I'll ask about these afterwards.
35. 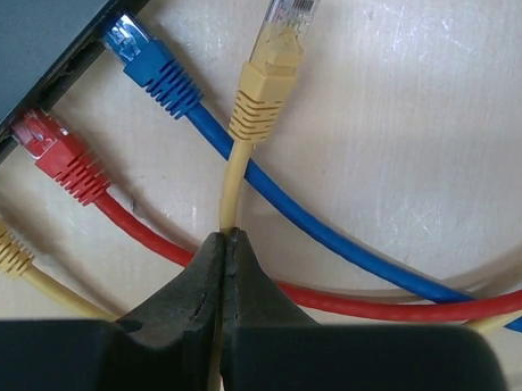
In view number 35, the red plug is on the left.
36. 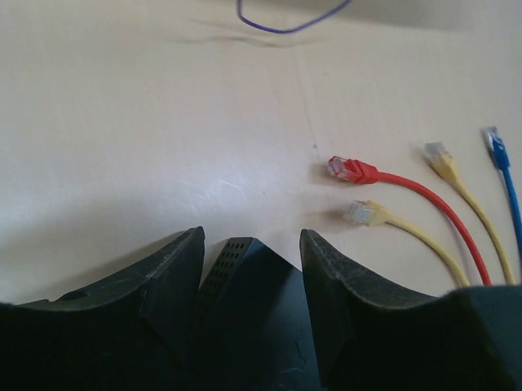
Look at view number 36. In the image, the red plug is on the right.
